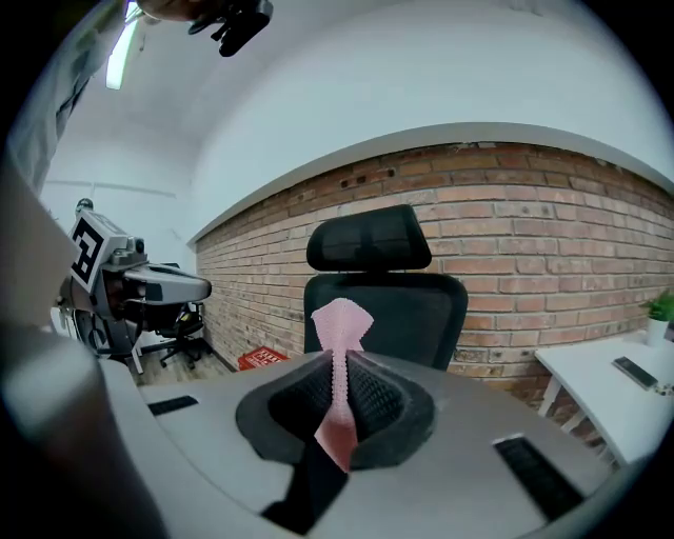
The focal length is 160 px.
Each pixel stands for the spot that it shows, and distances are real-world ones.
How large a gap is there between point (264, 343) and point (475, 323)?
4.075 feet

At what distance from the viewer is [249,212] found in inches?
44.22

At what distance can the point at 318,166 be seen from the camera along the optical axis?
65.8 centimetres

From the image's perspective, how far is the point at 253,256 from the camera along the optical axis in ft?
3.564

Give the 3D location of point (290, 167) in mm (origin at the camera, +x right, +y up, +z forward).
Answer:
(-240, 482, 672)

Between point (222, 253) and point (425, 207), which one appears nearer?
point (425, 207)

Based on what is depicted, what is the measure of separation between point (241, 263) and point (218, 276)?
587mm

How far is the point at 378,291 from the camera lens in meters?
0.521

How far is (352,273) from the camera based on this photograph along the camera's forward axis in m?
0.602

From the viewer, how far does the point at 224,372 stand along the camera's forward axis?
1418 mm

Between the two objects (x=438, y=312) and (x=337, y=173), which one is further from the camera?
(x=337, y=173)

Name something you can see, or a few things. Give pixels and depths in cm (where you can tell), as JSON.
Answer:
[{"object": "chair", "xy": [384, 283], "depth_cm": 52.0}, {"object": "pink cloth", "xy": [340, 346]}]

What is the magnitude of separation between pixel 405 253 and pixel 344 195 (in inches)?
17.89

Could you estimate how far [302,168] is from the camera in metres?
0.664

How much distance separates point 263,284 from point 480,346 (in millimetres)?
1198

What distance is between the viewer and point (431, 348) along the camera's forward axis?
0.394 meters

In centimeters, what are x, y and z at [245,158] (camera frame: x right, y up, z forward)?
(-66.8, 78.0, 90.0)

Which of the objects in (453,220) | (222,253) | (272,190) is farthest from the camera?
(222,253)
